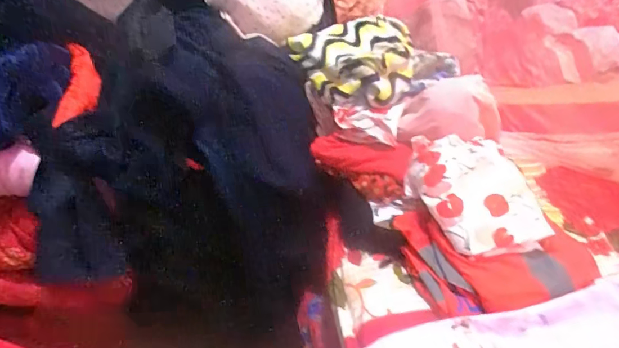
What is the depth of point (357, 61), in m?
0.672
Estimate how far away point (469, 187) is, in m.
0.594
